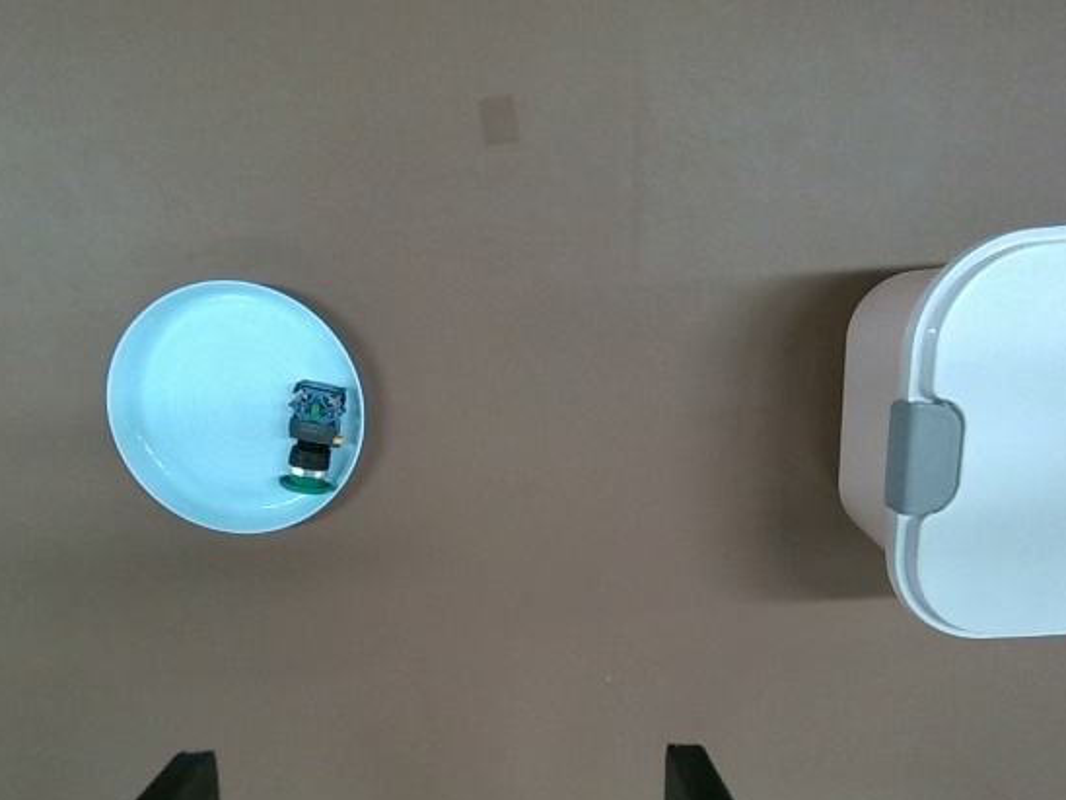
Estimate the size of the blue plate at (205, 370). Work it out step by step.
Actual size ≈ 18.6 cm
Edges: (142, 313), (330, 501)
Apparent size = √((330 - 142)² + (501 - 313)²) = 266 px
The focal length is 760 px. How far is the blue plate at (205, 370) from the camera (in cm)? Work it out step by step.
Depth = focal length · actual size / apparent size = 760 · 18.6 / 266 = 53.1 cm
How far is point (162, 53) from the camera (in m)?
0.497
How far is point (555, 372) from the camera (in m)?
0.556
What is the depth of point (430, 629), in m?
0.609
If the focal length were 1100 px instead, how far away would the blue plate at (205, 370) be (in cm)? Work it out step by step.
Depth = focal length · actual size / apparent size = 1100 · 18.6 / 266 = 76.9 cm
